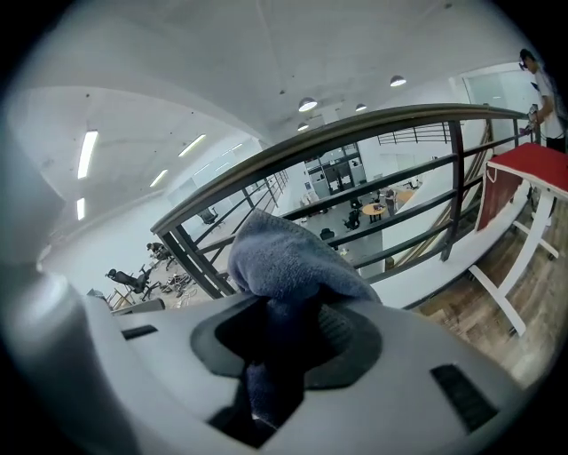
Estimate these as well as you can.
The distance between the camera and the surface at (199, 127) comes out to 12.7ft.
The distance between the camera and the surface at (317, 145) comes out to 1.2ft.
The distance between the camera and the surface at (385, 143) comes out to 20.1ft.
